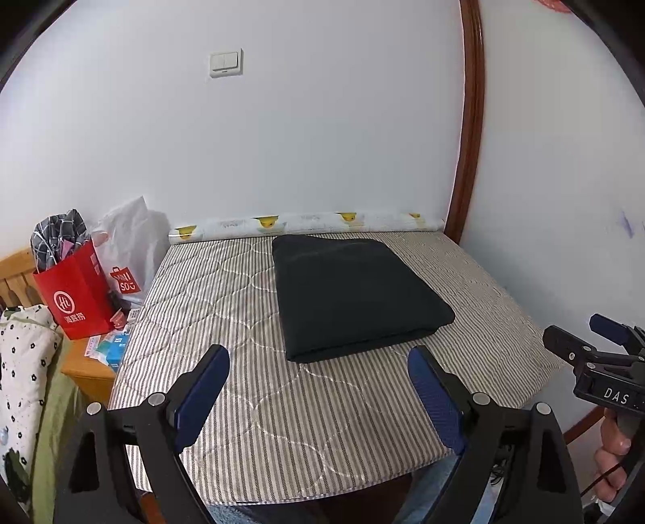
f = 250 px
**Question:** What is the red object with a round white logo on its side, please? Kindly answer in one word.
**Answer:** Bag

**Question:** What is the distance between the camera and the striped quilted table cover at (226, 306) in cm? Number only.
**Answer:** 46.3

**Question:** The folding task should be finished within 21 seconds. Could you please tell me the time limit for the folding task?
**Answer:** The folding task should be finished within 21 seconds.

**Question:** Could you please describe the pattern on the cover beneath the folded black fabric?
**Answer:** Narrow stripes with quilted stitching

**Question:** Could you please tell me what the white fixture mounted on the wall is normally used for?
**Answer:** Switching lights on and off

